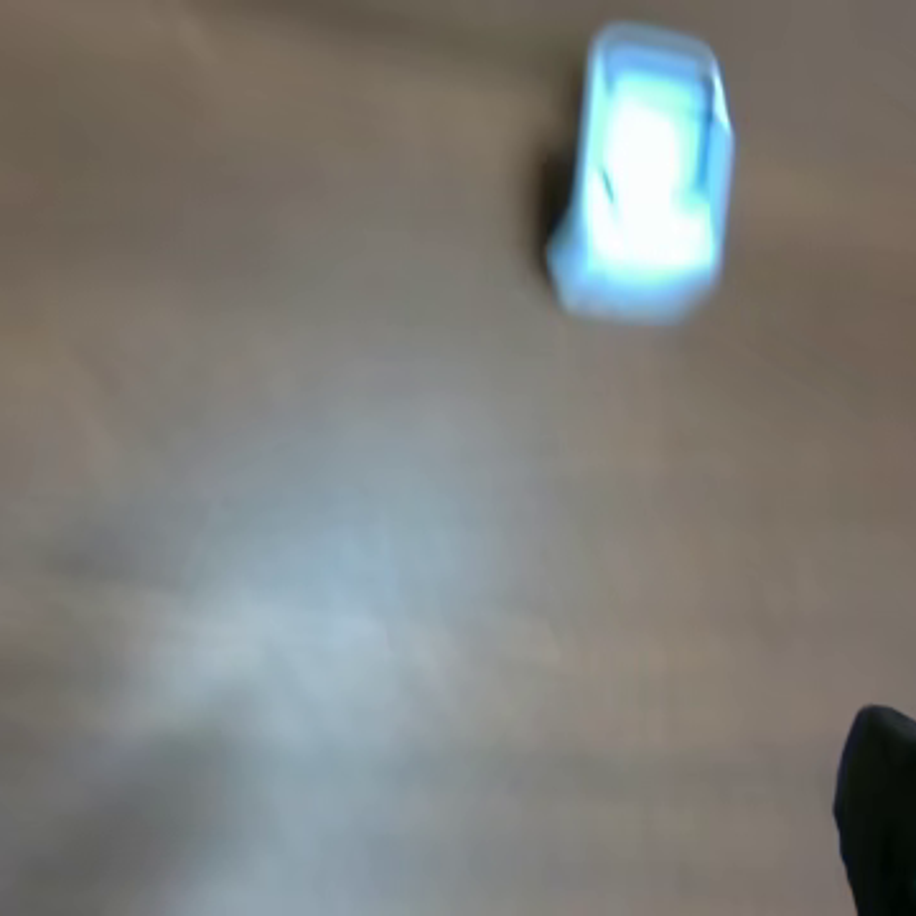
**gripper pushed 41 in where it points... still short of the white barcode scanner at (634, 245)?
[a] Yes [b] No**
[b]

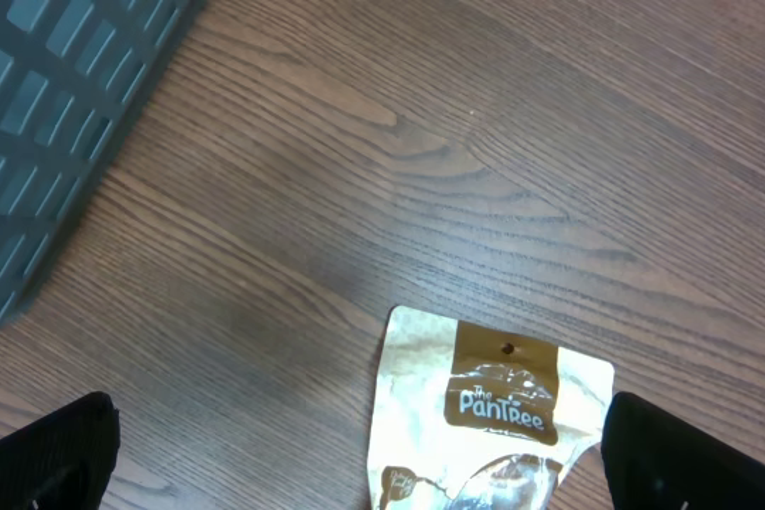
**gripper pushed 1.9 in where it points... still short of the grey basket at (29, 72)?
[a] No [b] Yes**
[b]

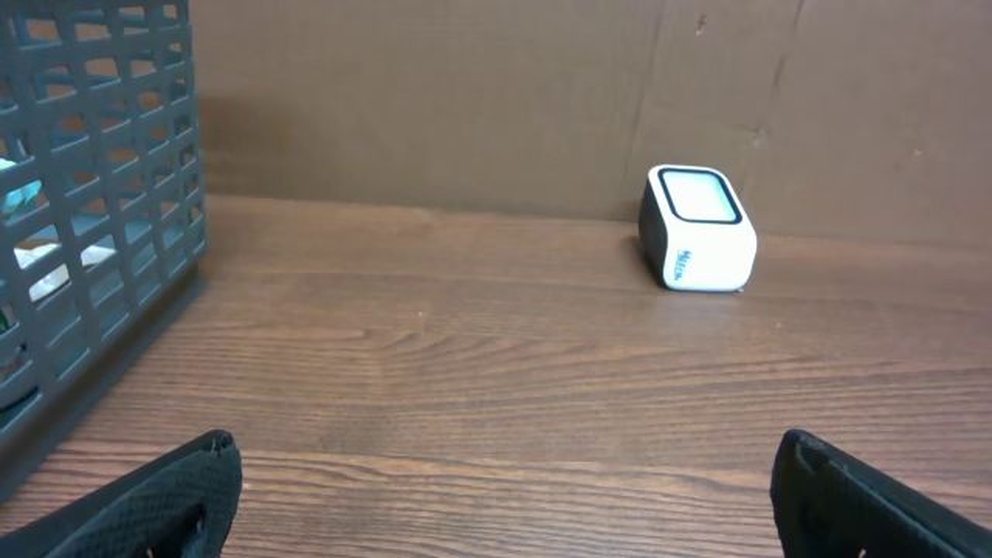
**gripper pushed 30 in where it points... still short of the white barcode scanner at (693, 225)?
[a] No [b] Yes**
[a]

